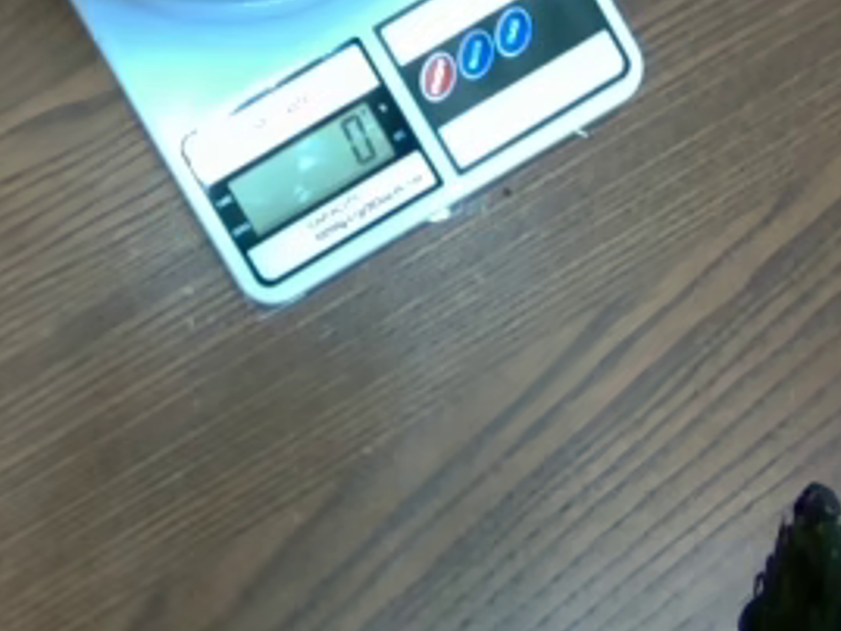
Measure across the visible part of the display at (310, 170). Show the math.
Real size ≈ 5.1 cm
Edge pixels: (245, 209), (379, 129)
Apparent size = √((379 - 245)² + (209 - 129)²) = 156 px
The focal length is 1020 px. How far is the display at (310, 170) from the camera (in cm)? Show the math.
Depth = focal length × real size / apparent size = 1020 × 5.1 / 156 = 33.3 cm
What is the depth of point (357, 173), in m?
0.330
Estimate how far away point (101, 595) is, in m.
0.337
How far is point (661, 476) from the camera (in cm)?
33.9
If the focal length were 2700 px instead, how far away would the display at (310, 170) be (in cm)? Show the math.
Depth = focal length × real size / apparent size = 2700 × 5.1 / 156 = 88.3 cm
